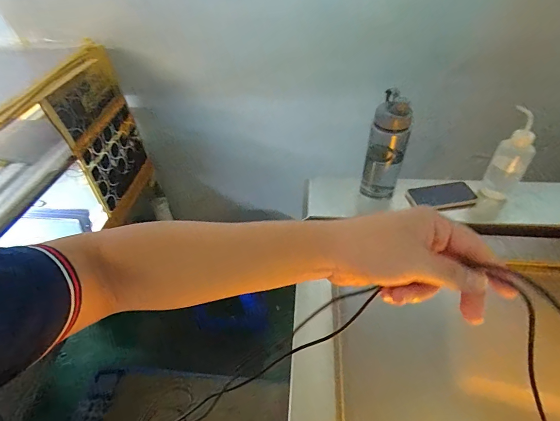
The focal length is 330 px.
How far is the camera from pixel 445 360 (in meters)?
0.76

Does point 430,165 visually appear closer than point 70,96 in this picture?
No

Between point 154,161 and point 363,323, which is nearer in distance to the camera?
point 363,323

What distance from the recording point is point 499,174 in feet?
2.60

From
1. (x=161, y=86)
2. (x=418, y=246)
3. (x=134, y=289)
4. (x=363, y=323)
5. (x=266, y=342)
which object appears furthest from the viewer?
(x=161, y=86)

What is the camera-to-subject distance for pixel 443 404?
0.71 m

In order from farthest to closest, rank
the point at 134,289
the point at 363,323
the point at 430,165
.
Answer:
the point at 430,165
the point at 363,323
the point at 134,289

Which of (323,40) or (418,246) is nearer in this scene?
(418,246)

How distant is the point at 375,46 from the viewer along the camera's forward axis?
1.42m

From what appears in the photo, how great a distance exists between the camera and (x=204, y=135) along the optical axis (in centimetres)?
161.6

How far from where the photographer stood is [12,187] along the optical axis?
947 millimetres

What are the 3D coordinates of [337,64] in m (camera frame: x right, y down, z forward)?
(0.262, -0.669, 1.494)

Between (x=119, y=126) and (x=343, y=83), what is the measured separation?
100.5 centimetres

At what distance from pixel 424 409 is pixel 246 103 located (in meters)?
1.33

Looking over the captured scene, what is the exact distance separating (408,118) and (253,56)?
3.029 ft

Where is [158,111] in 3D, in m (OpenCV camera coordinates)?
(-0.545, -0.445, 1.461)

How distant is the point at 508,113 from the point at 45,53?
5.577 ft

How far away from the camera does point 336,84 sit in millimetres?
1543

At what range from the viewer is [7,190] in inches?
36.89

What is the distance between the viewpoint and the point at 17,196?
0.93m

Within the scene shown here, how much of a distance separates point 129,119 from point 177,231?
115.4 cm

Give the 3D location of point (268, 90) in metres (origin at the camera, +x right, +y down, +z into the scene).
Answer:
(-0.055, -0.555, 1.504)

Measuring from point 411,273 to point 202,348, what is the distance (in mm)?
550
